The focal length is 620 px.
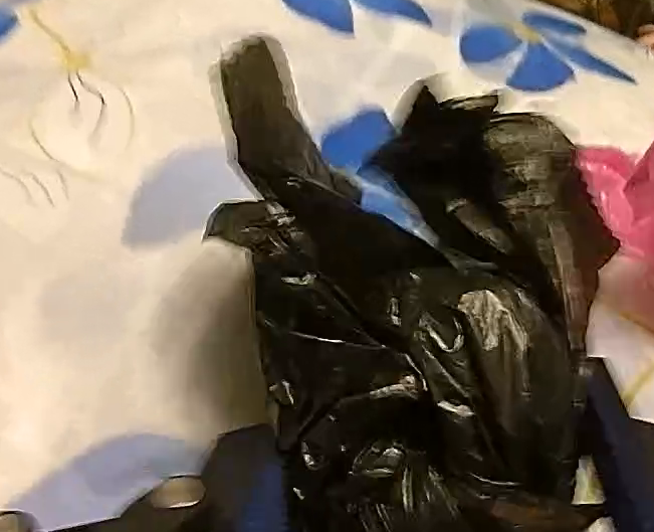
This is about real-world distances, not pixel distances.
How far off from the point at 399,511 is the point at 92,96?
0.554 feet

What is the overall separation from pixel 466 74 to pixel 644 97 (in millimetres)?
98

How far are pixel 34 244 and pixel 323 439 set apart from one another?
96mm

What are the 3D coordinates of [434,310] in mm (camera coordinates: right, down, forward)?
(16, 7, 92)

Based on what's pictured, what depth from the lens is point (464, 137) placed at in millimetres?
103

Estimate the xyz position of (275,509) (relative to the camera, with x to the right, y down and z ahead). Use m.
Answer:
(-0.009, 0.035, 0.085)

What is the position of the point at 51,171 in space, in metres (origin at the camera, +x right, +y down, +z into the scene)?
(-0.081, -0.026, 0.165)

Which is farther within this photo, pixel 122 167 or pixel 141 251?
pixel 122 167

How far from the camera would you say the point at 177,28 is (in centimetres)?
23.8

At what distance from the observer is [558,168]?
0.10 m

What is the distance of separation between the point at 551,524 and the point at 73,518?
0.285 ft

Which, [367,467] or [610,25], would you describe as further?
[610,25]

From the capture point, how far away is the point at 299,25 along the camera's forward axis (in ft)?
0.84

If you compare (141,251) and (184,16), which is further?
(184,16)

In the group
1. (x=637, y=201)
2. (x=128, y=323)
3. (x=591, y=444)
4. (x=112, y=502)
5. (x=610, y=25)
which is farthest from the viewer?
(x=610, y=25)

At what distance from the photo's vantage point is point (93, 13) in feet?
0.79

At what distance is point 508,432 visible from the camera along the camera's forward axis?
84 millimetres

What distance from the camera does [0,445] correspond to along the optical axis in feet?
0.37

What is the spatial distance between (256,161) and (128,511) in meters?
0.06

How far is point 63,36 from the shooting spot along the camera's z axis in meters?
0.22

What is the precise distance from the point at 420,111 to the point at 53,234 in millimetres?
100

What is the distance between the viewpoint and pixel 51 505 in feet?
0.35

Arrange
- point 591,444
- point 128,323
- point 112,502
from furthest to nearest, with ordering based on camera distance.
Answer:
point 128,323, point 112,502, point 591,444
